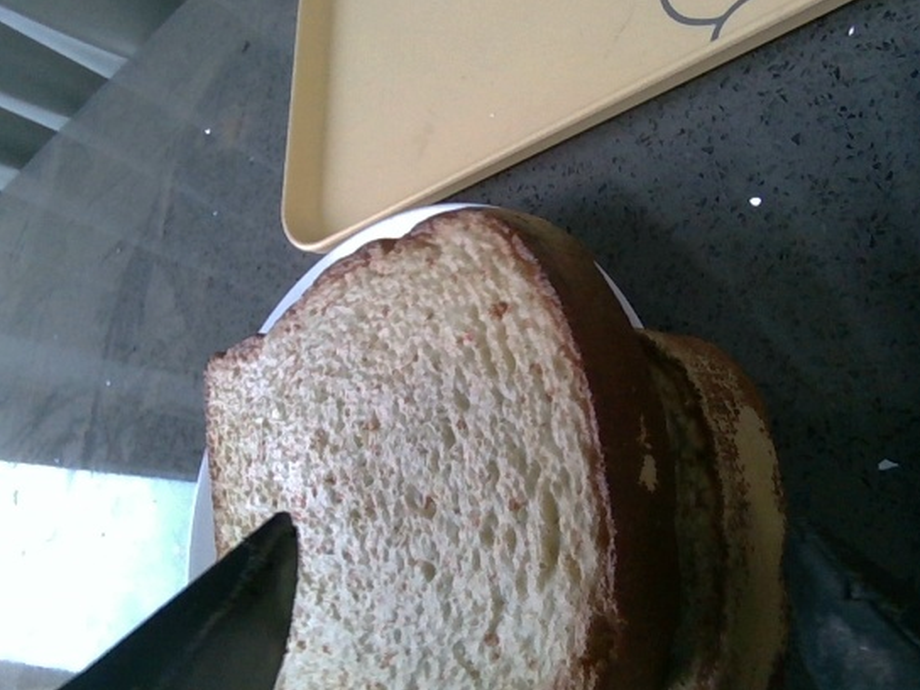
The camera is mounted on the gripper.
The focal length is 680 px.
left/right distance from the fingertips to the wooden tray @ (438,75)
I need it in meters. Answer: Estimate: 0.028 metres to the left.
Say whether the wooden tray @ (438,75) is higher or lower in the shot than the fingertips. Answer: In the shot, the wooden tray @ (438,75) appears higher than the fingertips.
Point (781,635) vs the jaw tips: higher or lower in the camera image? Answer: Point (781,635) is lower in the camera image.
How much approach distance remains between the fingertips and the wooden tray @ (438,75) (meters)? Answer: 0.224 metres.
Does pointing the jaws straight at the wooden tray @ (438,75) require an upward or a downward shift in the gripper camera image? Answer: Up, in the camera frame.
